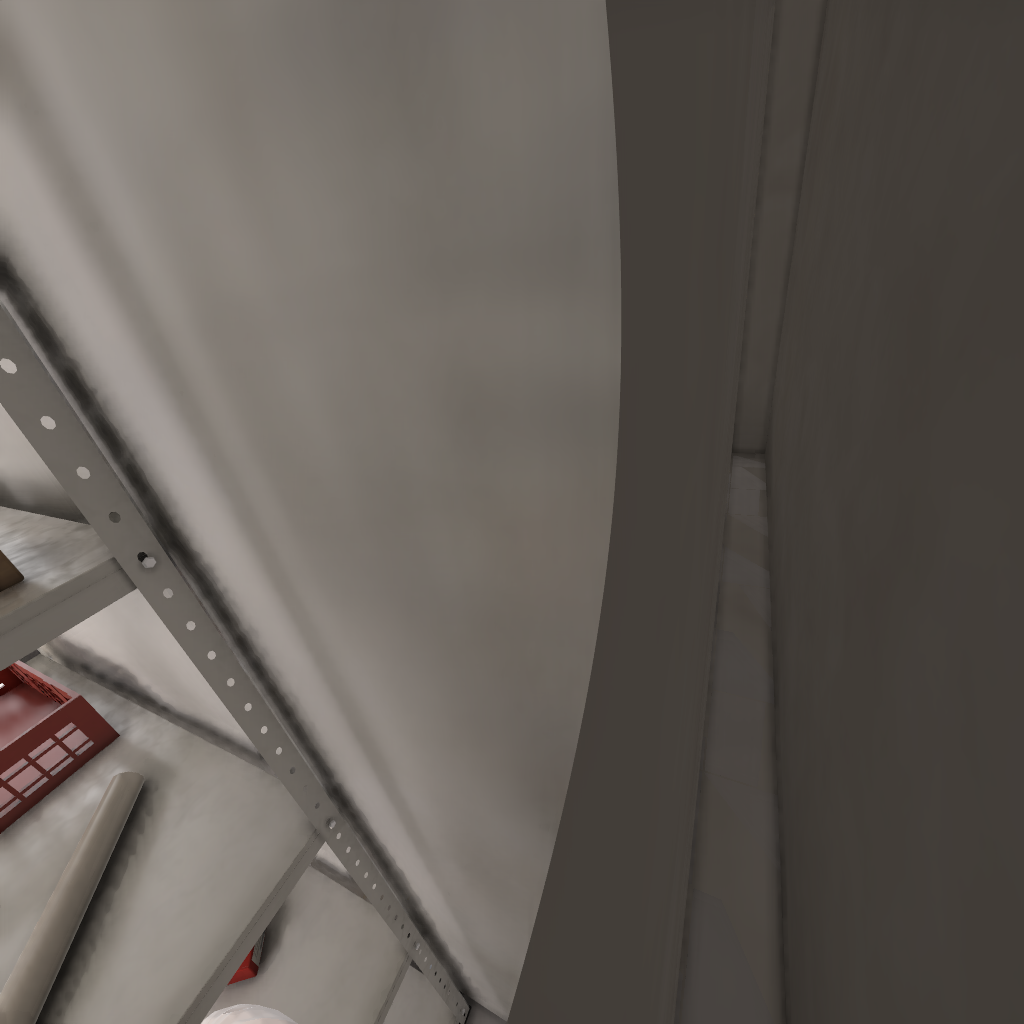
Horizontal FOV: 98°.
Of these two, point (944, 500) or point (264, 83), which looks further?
point (944, 500)

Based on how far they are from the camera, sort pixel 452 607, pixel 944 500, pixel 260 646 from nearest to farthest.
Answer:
pixel 452 607, pixel 260 646, pixel 944 500

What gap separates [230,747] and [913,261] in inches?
53.26

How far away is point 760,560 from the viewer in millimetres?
2288

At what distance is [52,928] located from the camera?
0.504 m

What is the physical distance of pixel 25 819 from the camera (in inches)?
26.26

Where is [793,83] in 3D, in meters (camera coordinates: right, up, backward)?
(1.465, 2.229, -2.302)

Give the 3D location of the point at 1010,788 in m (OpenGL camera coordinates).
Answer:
(0.390, -0.216, -0.346)

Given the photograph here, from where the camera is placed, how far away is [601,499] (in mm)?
198

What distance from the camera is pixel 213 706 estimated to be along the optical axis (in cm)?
67.7

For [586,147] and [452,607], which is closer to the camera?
[586,147]

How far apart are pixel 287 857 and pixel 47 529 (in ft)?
1.561

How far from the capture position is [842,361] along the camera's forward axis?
106.4 cm

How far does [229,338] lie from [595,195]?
21.1 cm

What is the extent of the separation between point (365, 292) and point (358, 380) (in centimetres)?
4.3

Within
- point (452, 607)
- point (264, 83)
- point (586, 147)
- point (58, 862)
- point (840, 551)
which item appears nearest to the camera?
point (586, 147)

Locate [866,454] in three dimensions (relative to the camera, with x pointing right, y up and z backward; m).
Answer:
(0.643, 0.104, -0.802)

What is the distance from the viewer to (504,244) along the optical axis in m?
0.160

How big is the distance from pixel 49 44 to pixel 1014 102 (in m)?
0.765

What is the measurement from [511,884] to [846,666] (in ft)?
2.239

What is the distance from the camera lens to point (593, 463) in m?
0.191

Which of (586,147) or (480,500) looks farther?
(480,500)

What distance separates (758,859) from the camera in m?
1.232
